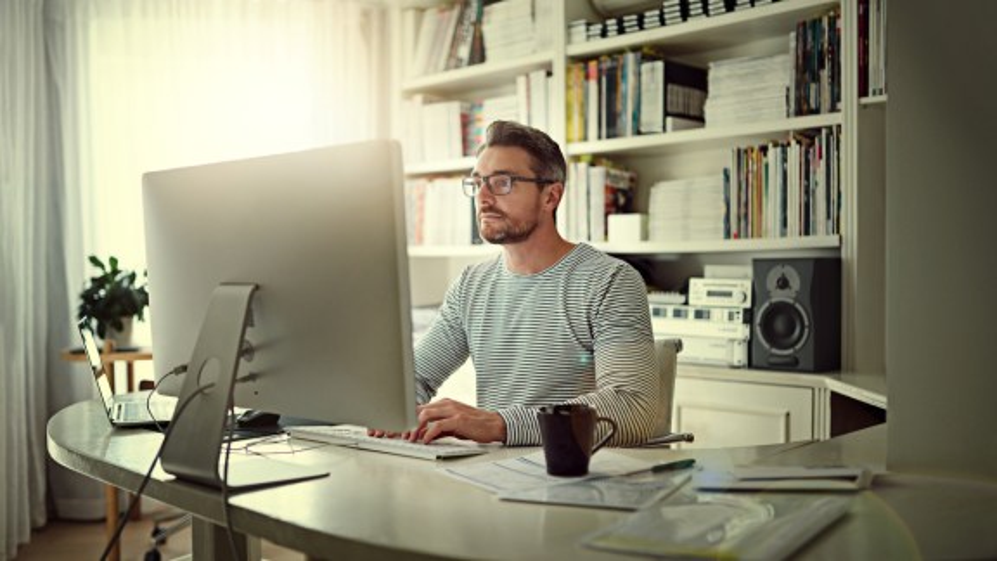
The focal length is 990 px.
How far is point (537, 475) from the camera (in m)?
1.41
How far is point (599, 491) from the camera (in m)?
1.27
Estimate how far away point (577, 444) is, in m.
1.36
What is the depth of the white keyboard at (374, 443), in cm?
162.4
